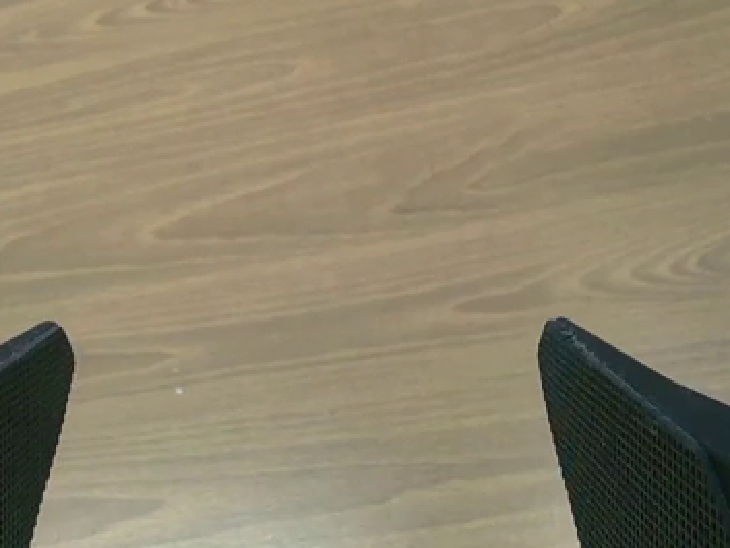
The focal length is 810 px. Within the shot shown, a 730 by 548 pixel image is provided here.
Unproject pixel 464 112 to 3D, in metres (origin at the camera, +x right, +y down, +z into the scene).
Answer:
(0.052, -0.086, 0.429)

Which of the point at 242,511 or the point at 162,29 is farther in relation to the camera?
the point at 162,29

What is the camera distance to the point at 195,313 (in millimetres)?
415

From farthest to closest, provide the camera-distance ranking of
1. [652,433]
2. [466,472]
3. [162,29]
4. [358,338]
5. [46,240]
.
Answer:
[162,29]
[46,240]
[358,338]
[466,472]
[652,433]

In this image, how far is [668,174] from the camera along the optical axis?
1.272 feet

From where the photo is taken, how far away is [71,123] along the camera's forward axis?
49.1 centimetres

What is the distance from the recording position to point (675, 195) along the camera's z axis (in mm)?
383

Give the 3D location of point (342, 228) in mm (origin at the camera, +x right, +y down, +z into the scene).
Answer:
(-12, -24, 416)

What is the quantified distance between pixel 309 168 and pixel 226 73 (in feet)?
0.30

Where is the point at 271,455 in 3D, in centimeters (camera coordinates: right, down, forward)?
(-4.3, 8.3, 37.5)

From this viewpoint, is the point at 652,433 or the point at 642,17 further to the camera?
the point at 642,17

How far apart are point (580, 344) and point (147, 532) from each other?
29.5 cm

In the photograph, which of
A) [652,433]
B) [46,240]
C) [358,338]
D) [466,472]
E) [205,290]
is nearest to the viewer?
[652,433]

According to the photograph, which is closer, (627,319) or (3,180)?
(627,319)

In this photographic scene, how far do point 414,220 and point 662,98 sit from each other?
0.14 meters

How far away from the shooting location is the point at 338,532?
1.161ft

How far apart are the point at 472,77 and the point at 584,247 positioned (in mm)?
116

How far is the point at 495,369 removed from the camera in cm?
36.8

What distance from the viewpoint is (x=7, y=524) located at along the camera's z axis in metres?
0.12

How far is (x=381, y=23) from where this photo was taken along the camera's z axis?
1.533 feet

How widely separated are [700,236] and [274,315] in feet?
0.67

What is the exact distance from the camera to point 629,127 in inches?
15.87

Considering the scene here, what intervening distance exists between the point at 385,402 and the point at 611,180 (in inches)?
5.96
